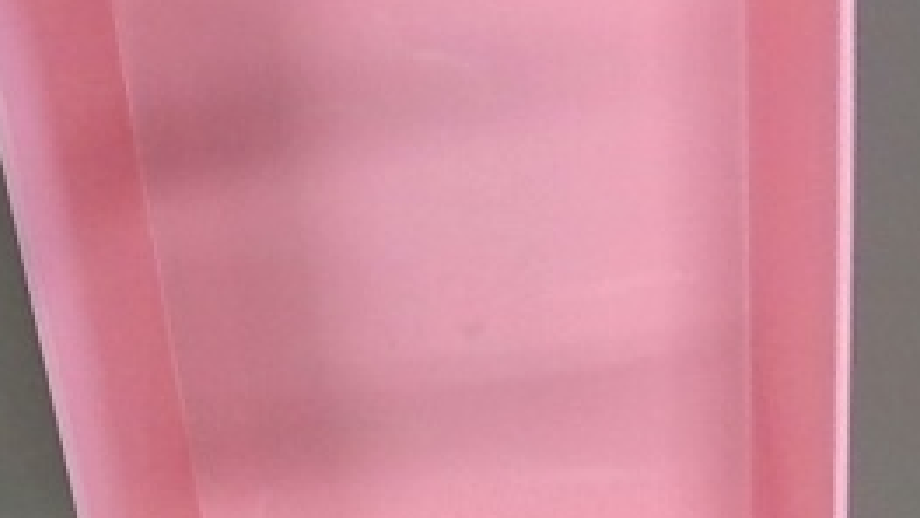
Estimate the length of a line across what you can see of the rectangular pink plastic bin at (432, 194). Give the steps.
Physical size ~ 24.6 cm
Edge pixels: (52, 385), (844, 323)
Size in pixels = sqrt((844 - 52)**2 + (385 - 323)**2) = 794 px
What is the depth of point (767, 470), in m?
0.52
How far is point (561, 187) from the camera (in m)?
0.50
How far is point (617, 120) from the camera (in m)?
0.49
